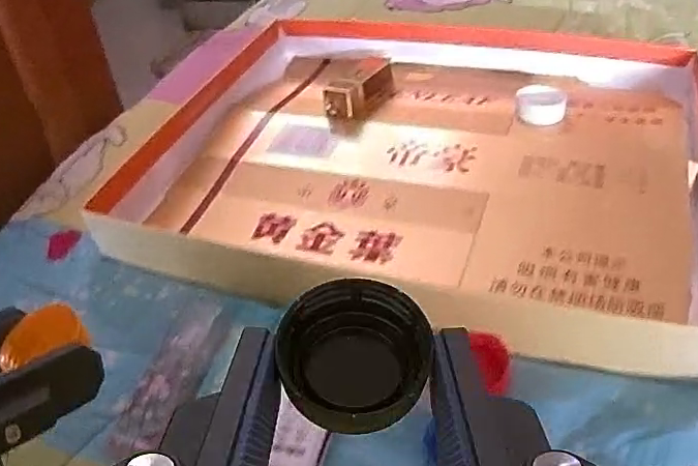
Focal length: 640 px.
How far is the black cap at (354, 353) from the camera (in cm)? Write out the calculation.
Actual size ≈ 3.1 cm
Endpoints: (354, 278), (354, 434)
Apparent size = 434 − 278 = 156 px
Distance from the camera = focal length × actual size ÷ apparent size = 640 × 3.1 ÷ 156 = 12.7 cm
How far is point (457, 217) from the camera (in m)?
0.311
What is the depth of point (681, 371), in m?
0.216
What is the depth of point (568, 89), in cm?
39.3
